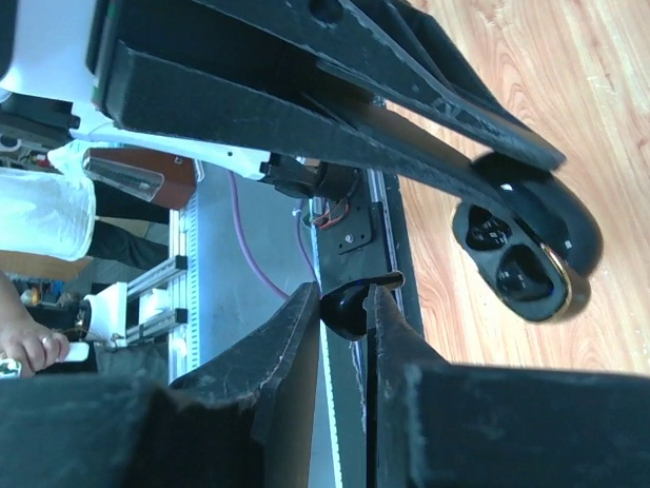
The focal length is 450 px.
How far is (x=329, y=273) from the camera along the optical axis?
634 millimetres

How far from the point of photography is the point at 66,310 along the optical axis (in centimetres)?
105.8

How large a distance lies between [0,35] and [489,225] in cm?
14.7

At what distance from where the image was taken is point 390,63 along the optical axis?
120 millimetres

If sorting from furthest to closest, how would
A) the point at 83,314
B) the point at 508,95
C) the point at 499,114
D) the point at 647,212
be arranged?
the point at 83,314
the point at 508,95
the point at 647,212
the point at 499,114

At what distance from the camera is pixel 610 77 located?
39.8cm

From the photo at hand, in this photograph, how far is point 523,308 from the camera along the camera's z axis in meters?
0.138

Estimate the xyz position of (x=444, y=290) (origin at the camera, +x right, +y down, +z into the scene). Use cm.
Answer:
(13.3, 5.2, 49.7)

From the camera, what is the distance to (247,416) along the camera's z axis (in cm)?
5.3

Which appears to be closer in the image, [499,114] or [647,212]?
[499,114]

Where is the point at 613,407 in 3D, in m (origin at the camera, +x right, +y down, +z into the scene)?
(0.020, 0.012, 0.031)

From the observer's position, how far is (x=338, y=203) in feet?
2.054

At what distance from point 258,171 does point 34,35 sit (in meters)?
0.395

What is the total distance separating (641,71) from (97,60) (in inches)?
17.29

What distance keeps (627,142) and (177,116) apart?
0.405 metres

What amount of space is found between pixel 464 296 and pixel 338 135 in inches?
15.22

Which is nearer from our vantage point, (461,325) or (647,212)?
(647,212)

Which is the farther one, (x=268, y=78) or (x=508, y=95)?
(x=508, y=95)

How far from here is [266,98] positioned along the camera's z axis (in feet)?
0.412

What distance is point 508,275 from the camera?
0.464 ft

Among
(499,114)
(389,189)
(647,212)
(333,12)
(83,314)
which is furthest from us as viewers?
(83,314)

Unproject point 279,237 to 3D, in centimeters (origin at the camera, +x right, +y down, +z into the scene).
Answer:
(-7.1, -1.0, 73.4)

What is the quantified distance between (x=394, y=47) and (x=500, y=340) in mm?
387
